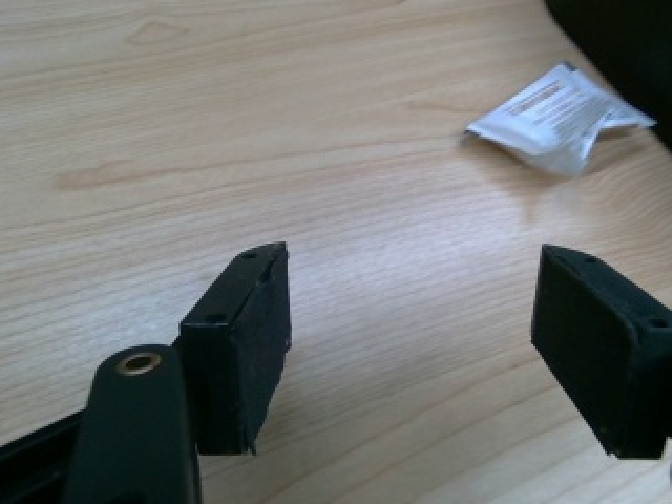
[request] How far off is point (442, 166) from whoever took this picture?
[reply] From the lens, point (442, 166) is about 6.0 in away.
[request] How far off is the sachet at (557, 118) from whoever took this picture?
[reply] From the lens, the sachet at (557, 118) is about 6.2 in away.
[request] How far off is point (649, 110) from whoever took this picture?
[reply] From the lens, point (649, 110) is about 6.7 in away.
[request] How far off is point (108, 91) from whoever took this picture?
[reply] From the lens, point (108, 91) is about 6.1 in away.
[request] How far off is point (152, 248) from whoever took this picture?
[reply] From the lens, point (152, 248) is about 5.1 in away.
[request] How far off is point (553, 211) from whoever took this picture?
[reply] From the lens, point (553, 211) is about 5.9 in away.
